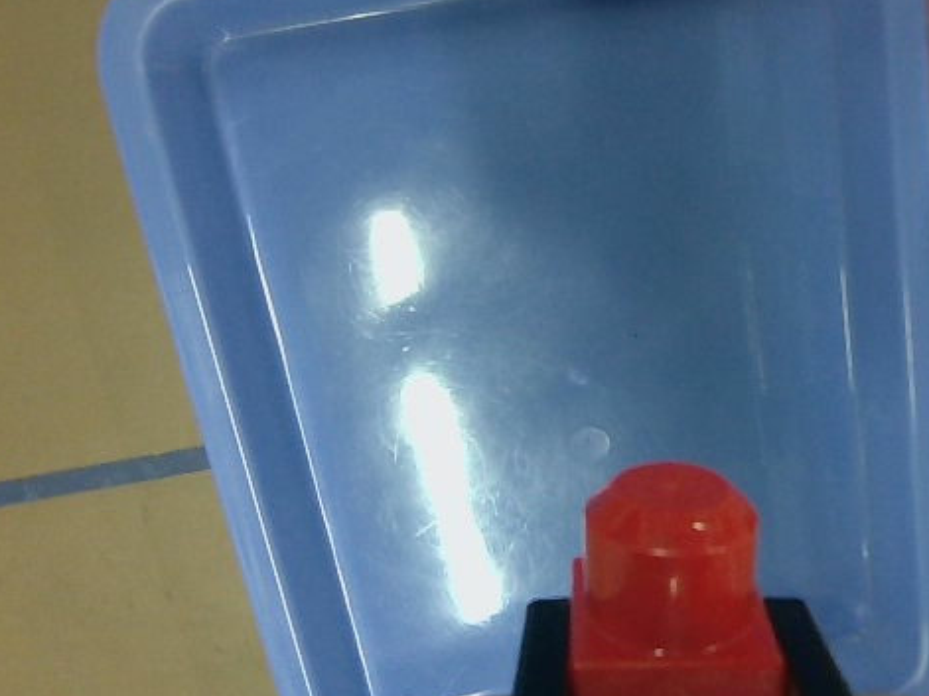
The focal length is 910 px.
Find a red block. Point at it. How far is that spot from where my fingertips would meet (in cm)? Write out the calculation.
Where the fingertips would meet: pixel (665, 655), depth ≈ 16.0 cm
Red block: pixel (679, 677), depth ≈ 13.2 cm
Forward = object depth − fingertip depth = 13.2 − 16.0 = -2.8 cm
Right of the fingertips ≈ 0.0 cm
Down from the fingertips ≈ -0.7 cm
Distance = √(forward² + right² + down²) = √((-2.8)² + 0.0² + (-0.7)²) = 2.9 cm
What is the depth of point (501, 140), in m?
0.328
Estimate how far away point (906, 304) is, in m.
0.329
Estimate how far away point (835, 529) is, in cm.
38.1
